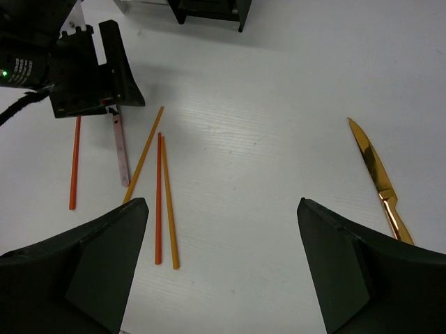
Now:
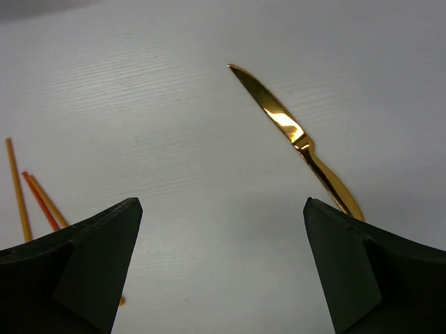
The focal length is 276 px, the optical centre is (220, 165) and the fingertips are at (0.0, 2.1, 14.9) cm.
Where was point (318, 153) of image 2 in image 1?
[398, 208]
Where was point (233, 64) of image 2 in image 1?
[351, 118]
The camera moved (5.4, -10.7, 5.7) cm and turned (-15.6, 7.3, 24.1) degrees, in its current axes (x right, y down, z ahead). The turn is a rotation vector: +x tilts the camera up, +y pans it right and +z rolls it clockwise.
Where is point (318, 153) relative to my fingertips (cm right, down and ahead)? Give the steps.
Same point in image 1: (398, 208)
Lens distortion: small
Without the rotation = (398, 208) rotated by (15.6, -7.3, -24.1) degrees = (343, 68)
Parallax in y = 68 - 153 = -85 px
Pixels from centre = 68 - 165 = -97 px
Depth = (focal length · move down - pixels from centre · move ahead) / parallax = (276 · (-10.7) - (-97) · 5.7) / (-85) = (-2953.2 - (-552.9)) / (-85) = -2400.3 / (-85) = 28.2 cm
Right of the camera = (x - centre x) · depth / focal length = (318 - 220) · 28.2 / 276 = 10.0 cm
Down from the camera = (y - centre y) · depth / focal length = (153 - 165) · 28.2 / 276 = -1.2 cm
From the fingertips = (right, down, depth) - fingertips = (10.0, -1.2, 28.2) - (0.0, 2.1, 14.9) = (10.0, -3.3, 13.3) cm
Would the fingertips close on that exact spot? no
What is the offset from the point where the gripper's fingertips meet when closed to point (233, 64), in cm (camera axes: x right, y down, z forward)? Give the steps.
Same point in image 1: (351, 118)
Lens distortion: small
Without the rotation = (351, 118) rotated by (15.6, -7.3, -24.1) degrees = (275, -6)
Parallax in y = -6 - 64 = -70 px
Pixels from centre = -6 - 165 = -171 px
Depth = (focal length · move down - pixels from centre · move ahead) / parallax = (276 · (-10.7) - (-171) · 5.7) / (-70) = (-2953.2 - (-974.7)) / (-70) = -1978.5 / (-70) = 28.3 cm
Right of the camera ≈ 1.4 cm
Down from the camera ≈ -10.5 cm
From the fingertips = (right, down, depth) - fingertips = (1.4, -10.5, 28.3) - (0.0, 2.1, 14.9) = (1.4, -12.6, 13.4) cm
Would the fingertips close on that exact spot? no
